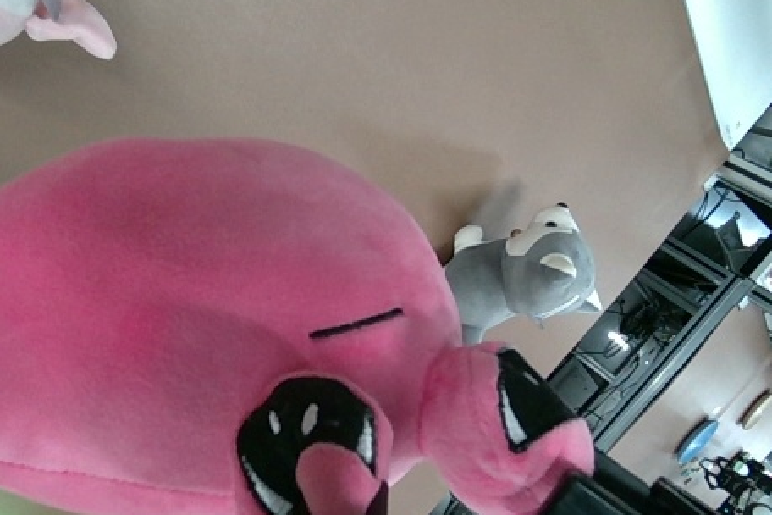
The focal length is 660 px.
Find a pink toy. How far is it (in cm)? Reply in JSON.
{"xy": [168, 332], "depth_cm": 18.3}
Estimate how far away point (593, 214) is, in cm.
97.5
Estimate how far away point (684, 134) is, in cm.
100.4
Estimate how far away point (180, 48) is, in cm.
47.9
